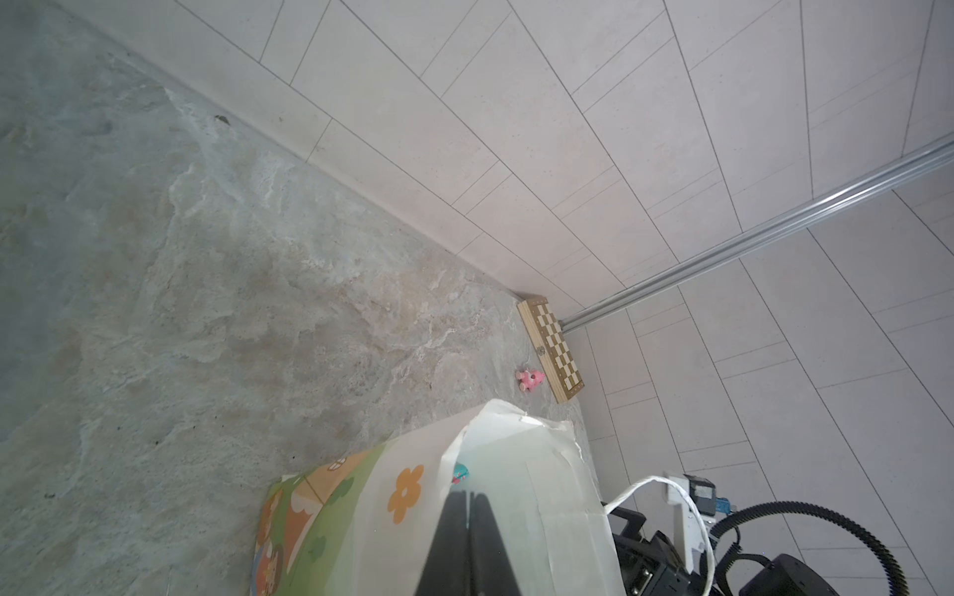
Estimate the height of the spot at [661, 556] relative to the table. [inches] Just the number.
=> 8.8
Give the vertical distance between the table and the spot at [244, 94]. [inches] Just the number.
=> 0.8
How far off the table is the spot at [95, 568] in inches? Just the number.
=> 0.0
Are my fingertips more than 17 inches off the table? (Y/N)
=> N.
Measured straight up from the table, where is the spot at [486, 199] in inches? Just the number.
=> 4.9
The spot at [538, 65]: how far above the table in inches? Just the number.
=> 12.3
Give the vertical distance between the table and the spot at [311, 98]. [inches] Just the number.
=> 2.9
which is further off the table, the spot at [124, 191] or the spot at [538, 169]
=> spot at [538, 169]
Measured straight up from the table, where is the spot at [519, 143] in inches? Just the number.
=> 9.1
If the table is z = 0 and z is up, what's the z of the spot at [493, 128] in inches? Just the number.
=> 8.6
